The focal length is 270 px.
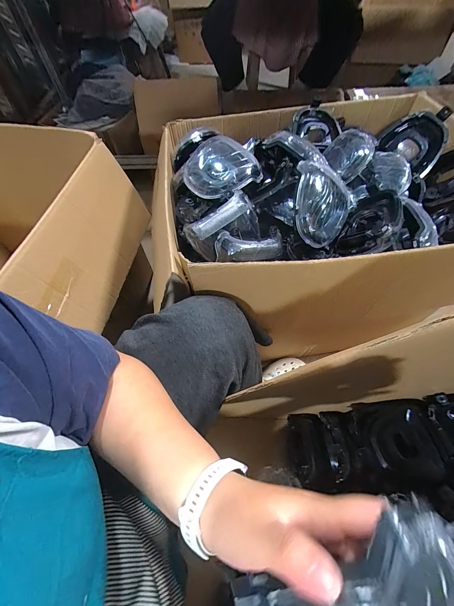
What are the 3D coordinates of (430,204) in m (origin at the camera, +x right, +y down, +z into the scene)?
(0.405, -0.195, 0.533)

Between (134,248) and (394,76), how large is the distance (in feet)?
4.42

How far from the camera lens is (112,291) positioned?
61.6cm

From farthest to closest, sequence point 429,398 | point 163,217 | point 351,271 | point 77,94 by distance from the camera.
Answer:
point 77,94 > point 163,217 > point 429,398 > point 351,271

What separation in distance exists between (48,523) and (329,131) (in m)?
0.79

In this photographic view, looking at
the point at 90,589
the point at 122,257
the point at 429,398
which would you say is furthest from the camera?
the point at 122,257

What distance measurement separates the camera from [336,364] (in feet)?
0.89

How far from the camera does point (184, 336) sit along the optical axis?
38.5 centimetres

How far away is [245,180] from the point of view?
501 millimetres

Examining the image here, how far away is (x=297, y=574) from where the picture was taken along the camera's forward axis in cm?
12.8

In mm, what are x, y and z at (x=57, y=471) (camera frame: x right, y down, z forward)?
(-133, 132, 211)

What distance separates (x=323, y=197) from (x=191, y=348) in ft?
1.07

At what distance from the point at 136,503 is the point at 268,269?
36.3 centimetres

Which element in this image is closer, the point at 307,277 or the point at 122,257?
the point at 307,277

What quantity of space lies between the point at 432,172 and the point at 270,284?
1.473 ft

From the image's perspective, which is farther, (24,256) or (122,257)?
(122,257)

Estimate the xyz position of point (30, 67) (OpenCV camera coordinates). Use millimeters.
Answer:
(-858, -1029, 1173)

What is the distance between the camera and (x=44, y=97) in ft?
4.16

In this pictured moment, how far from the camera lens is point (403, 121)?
542 mm

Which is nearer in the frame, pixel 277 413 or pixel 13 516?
pixel 13 516

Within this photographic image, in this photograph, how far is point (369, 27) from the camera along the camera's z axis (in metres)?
1.04

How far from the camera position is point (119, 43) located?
44.35 inches

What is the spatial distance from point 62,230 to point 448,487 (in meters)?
0.78
